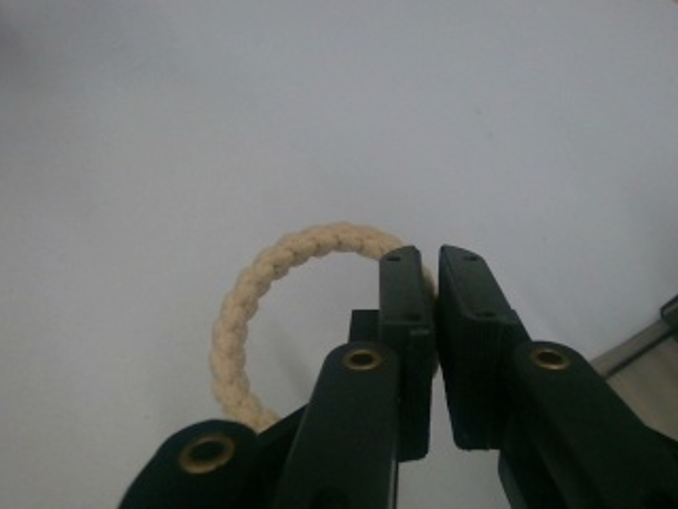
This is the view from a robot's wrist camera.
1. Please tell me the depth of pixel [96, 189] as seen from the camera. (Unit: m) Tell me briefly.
The picture puts pixel [96, 189] at a depth of 0.216 m.
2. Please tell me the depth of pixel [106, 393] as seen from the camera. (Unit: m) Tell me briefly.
The picture puts pixel [106, 393] at a depth of 0.167 m.
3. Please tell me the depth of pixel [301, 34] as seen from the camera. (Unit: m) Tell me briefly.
The picture puts pixel [301, 34] at a depth of 0.285 m.
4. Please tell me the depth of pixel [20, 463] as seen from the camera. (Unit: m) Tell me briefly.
The picture puts pixel [20, 463] at a depth of 0.155 m.
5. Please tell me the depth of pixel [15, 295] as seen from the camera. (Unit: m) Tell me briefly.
The picture puts pixel [15, 295] at a depth of 0.187 m.
